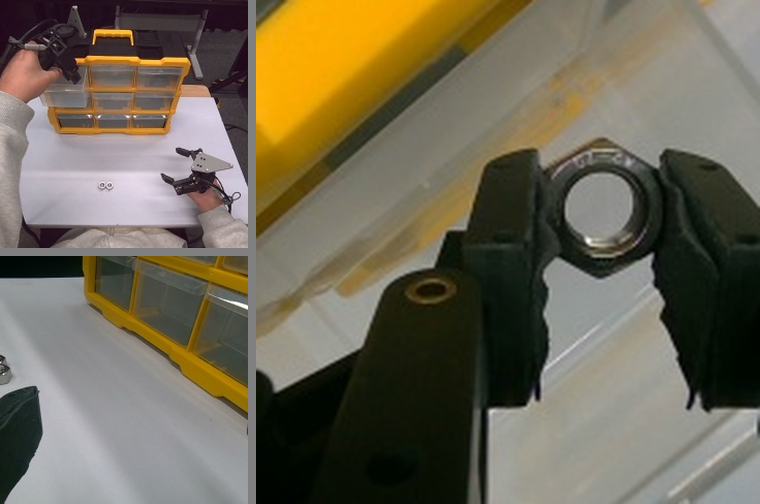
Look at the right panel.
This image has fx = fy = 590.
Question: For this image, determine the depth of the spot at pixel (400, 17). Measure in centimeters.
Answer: approximately 7.7cm

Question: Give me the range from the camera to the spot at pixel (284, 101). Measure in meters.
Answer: approximately 0.078m

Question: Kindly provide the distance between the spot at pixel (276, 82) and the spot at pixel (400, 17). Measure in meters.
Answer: approximately 0.018m

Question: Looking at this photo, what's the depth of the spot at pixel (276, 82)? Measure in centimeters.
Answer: approximately 7.8cm

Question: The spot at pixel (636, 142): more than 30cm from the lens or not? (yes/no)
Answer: yes

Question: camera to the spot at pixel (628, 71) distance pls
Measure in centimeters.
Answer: approximately 36.8cm

